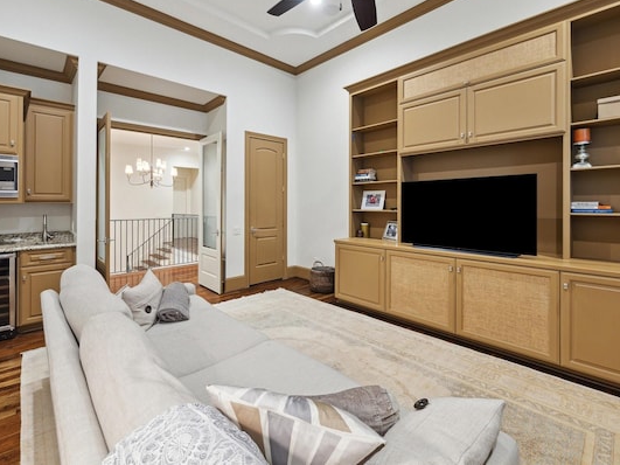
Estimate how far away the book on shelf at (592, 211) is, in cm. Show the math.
Endpoints: (571, 211), (613, 210)
Physical span ≈ 33.0 cm
Apparent span = √((613 − 571)² + (211 − 210)²) = 42 px
Focal length ≈ 320 px
Depth = focal length × physical span / apparent span = 320 × 33.0 / 42 = 251.4 cm
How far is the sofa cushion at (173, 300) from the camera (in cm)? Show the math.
Endpoints: (174, 282), (174, 322)
Physical span ≈ 29.0 cm
Apparent span = 322 − 282 = 40 px
Depth = focal length × physical span / apparent span = 320 × 29.0 / 40 = 232.0 cm
